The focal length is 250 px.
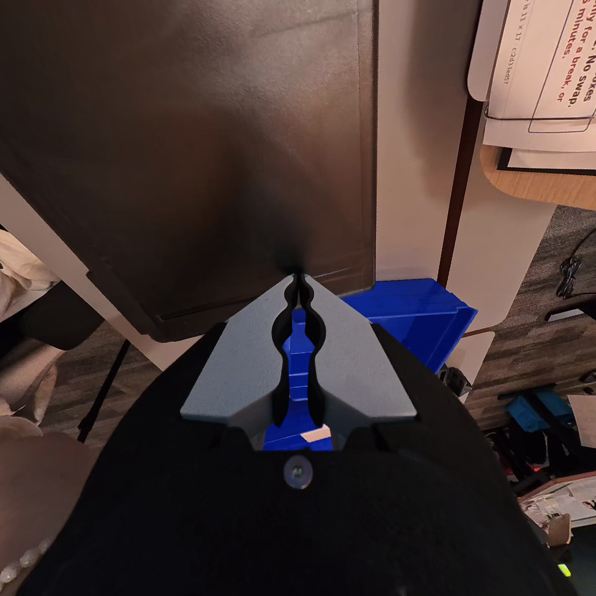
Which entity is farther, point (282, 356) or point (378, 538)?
point (282, 356)

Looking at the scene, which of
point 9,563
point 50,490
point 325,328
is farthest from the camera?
point 50,490

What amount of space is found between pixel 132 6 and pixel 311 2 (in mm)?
58

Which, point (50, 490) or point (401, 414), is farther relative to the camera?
point (50, 490)

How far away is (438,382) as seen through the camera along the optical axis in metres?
0.073

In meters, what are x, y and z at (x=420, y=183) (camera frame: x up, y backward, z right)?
(0.158, -0.345, 0.169)

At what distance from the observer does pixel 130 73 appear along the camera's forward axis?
0.089 metres

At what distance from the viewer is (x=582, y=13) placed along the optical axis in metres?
0.154

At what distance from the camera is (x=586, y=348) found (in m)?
2.203

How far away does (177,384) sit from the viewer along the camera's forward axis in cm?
7.1

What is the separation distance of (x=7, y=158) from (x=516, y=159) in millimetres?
341

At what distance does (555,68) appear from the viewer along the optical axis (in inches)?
6.78

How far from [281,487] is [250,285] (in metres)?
0.119

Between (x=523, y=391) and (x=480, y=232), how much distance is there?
320.3cm

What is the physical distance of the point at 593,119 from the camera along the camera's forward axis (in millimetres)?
176

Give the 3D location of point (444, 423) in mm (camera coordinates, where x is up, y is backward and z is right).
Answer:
(-31, -62, 36)

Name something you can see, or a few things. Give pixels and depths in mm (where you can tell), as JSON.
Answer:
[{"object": "blue bin", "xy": [413, 316]}, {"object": "black cabinet", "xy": [193, 145], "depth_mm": 105}]

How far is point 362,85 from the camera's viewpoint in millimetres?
101
